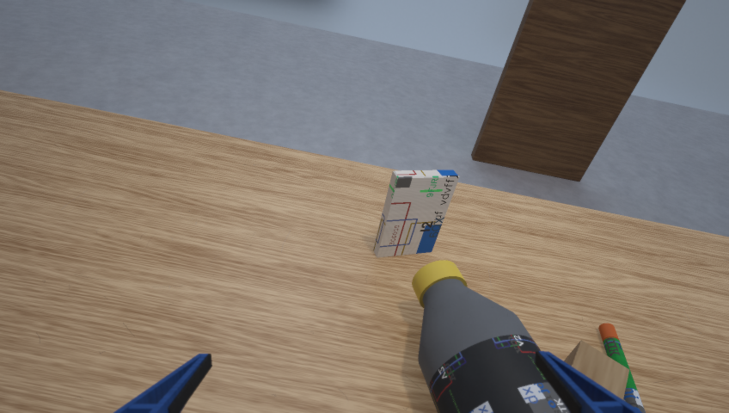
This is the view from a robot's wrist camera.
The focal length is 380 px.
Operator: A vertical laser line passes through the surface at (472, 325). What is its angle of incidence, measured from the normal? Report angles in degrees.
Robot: 24
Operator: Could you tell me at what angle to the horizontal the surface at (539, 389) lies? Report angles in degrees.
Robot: 0
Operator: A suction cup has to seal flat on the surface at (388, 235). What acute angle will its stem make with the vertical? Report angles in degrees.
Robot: 90
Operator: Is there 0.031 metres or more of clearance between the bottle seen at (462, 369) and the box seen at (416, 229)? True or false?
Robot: true
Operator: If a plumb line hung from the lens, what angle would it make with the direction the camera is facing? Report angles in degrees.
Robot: 55
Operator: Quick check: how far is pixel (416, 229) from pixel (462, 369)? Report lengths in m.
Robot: 0.124
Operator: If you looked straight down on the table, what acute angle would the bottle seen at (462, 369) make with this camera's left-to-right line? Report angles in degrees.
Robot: 76
